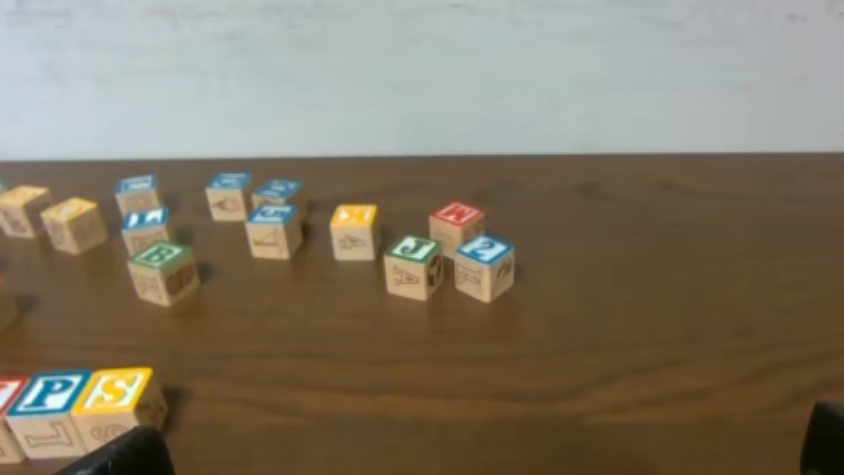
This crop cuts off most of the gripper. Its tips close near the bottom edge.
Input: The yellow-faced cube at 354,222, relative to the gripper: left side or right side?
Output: I'm going with left.
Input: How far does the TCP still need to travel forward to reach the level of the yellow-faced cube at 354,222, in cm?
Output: 33.8 centimetres in the pointing direction.
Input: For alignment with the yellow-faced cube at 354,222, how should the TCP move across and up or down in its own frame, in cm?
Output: It's 8.7 centimetres left and 9.7 centimetres down in the gripper's frame.
